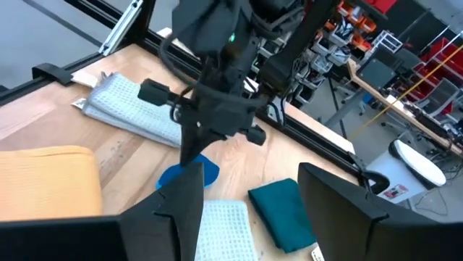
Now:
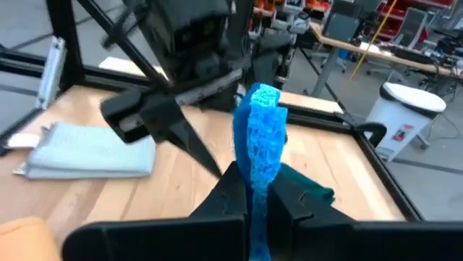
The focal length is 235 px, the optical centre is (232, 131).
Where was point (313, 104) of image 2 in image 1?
[331, 136]
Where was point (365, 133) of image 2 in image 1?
[369, 180]
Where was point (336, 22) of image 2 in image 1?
[373, 67]
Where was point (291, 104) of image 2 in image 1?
[312, 130]
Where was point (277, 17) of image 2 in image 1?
[320, 42]
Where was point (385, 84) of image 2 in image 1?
[397, 141]
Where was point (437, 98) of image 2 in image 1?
[440, 172]
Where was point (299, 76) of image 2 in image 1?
[320, 104]
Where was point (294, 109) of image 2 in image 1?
[313, 135]
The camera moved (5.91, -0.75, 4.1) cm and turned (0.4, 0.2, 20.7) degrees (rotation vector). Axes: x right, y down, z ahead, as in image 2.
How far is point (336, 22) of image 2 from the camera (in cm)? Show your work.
Same point in image 1: (373, 67)
Lens distortion: small
Corrected for the turn = (373, 67) rotated by (-0.4, -0.2, -20.7) degrees = (340, 24)
Disparity in x = 340 - 336 = 4 px, too small to triangulate
Estimated depth ≈ 193.8 cm
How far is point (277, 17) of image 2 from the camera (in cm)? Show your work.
Same point in image 1: (320, 42)
Lens distortion: small
Corrected for the turn = (320, 42) rotated by (-0.4, -0.2, -20.7) degrees = (282, 19)
Disparity in x = 282 - 277 = 5 px, too small to triangulate
Estimated depth ≈ 194.2 cm
